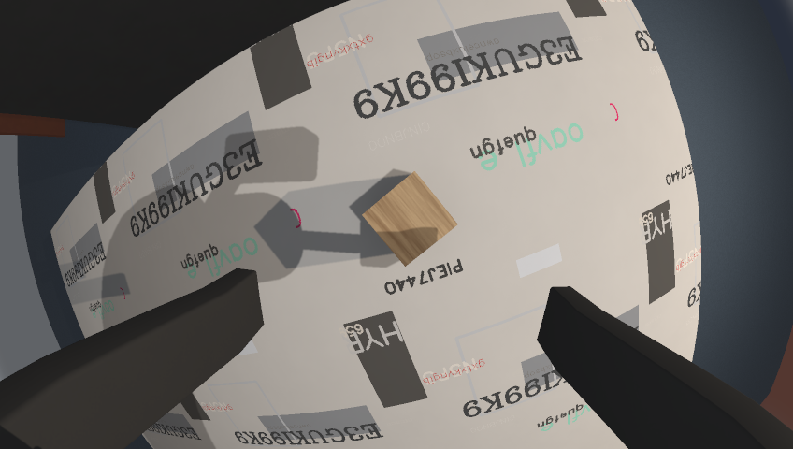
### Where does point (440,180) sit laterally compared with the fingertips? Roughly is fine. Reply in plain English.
Roughly 3 centimeters to the right.

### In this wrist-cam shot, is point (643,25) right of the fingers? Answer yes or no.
Yes

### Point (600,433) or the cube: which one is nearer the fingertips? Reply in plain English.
closer: the cube

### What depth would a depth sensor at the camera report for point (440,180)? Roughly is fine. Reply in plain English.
That's 25 centimeters.

